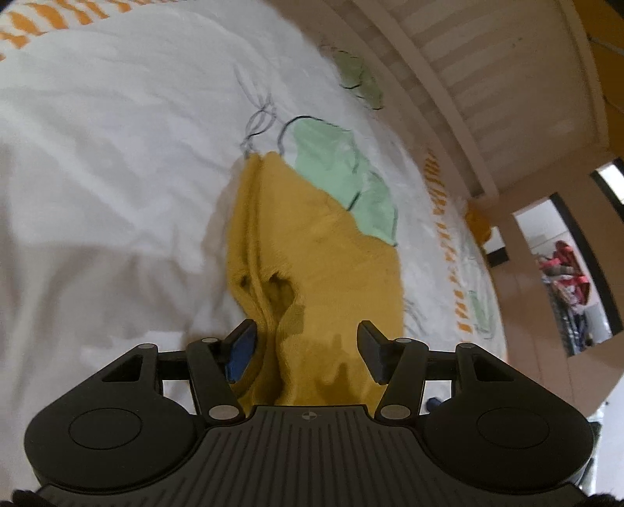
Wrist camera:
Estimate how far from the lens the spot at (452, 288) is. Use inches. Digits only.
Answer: 24.3
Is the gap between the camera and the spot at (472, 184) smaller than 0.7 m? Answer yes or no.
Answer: No.
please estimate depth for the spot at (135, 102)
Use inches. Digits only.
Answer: 7.2
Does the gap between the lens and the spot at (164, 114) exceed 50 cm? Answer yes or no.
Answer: No.
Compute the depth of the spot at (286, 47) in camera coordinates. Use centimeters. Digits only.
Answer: 46.9
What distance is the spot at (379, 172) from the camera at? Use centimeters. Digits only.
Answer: 53.7
